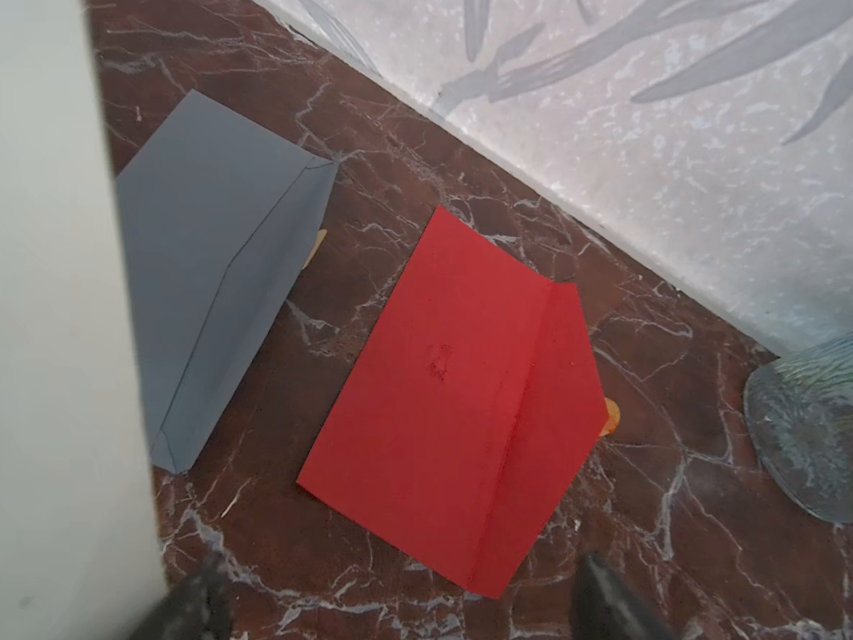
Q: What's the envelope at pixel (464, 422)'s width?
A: 0.144 m
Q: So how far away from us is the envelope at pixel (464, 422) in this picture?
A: 0.308 m
